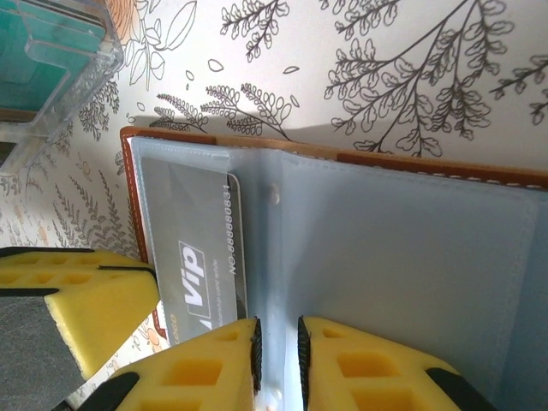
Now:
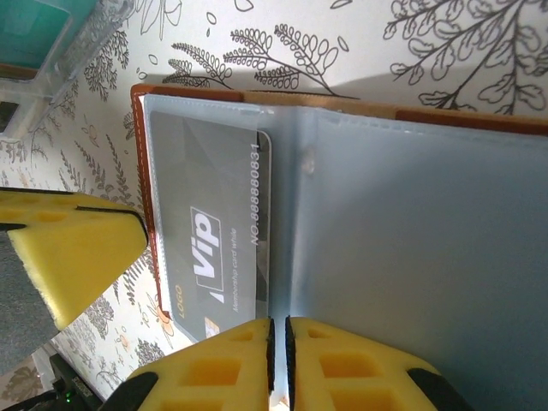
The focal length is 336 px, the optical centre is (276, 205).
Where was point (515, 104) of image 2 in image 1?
[421, 152]
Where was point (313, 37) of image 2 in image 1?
[272, 94]
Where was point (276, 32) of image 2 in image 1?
[243, 89]
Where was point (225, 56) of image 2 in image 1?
[202, 106]
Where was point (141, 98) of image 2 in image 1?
[129, 139]
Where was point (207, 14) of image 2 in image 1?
[186, 71]
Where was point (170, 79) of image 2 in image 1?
[156, 123]
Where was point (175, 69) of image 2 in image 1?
[160, 116]
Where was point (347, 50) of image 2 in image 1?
[298, 106]
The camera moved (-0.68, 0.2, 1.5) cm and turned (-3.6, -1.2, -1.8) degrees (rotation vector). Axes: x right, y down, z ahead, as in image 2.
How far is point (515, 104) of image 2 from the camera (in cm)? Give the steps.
Same point in image 1: (421, 152)
Lens distortion: small
Without the rotation = (421, 152) rotated by (3.6, 1.2, 1.8) degrees = (433, 134)
Parallax in x = 433 - 515 = -82 px
Pixels from centre = 433 - 276 = 157 px
Depth = (focal length * move right - pixels from centre * move ahead) / parallax = (336 * (-0.68) - 157 * 1.5) / (-82) = (-228.48 - 235.5) / (-82) = -463.98 / (-82) = 5.7 cm
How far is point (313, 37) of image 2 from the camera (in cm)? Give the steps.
Same point in image 1: (272, 94)
Lens distortion: small
Without the rotation = (272, 94) rotated by (3.6, 1.2, 1.8) degrees = (283, 70)
Parallax in y = 70 - 37 = 33 px
Pixels from centre = 70 - 205 = -135 px
Depth = (focal length * move down - pixels from centre * move ahead) / parallax = (336 * 0.2 - (-135) * 1.5) / 33 = (67.2 - (-202.5)) / 33 = 269.7 / 33 = 8.2 cm
